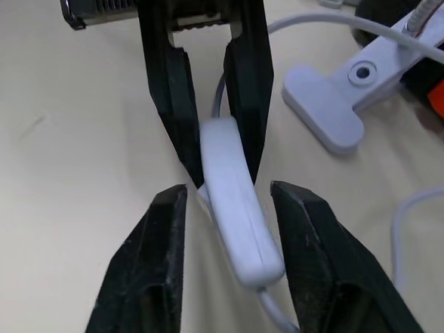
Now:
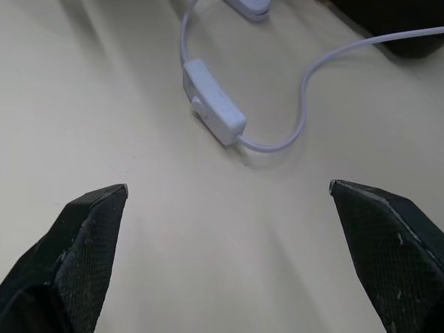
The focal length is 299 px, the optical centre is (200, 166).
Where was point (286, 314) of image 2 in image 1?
out of view
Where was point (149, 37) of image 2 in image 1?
hidden
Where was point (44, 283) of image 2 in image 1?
on the gripper
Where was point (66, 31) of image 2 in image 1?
[117, 148]
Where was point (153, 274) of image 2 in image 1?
out of view
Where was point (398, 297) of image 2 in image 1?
on the gripper
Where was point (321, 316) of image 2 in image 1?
out of view
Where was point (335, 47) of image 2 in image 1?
out of view
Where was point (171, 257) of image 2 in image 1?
out of view
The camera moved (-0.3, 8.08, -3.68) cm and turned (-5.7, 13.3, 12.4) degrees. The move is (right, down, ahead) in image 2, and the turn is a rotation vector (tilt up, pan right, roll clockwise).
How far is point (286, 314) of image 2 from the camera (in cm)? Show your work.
Match in image 1: out of view, so can't triangulate
Depth ≈ 15.9 cm
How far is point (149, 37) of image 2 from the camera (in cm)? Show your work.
Match in image 1: hidden, so can't triangulate
Depth ≈ 22.1 cm
